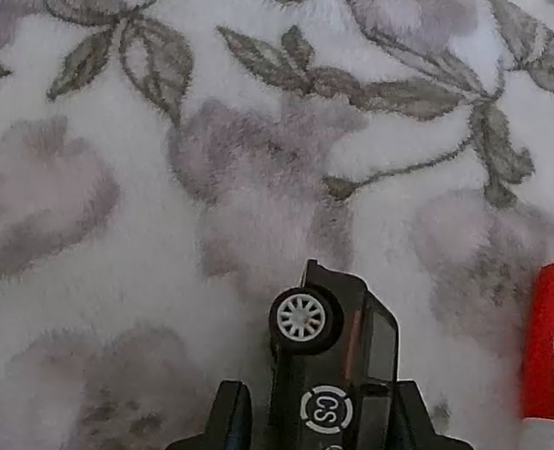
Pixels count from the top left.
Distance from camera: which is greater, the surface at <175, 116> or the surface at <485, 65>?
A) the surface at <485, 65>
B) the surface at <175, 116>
A)
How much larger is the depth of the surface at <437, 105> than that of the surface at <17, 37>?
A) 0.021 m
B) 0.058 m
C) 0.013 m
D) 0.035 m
D)
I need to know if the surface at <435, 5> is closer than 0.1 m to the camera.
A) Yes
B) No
B)
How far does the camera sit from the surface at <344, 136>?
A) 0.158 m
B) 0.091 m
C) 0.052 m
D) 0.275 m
A)
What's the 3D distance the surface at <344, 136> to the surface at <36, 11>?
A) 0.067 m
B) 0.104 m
B)
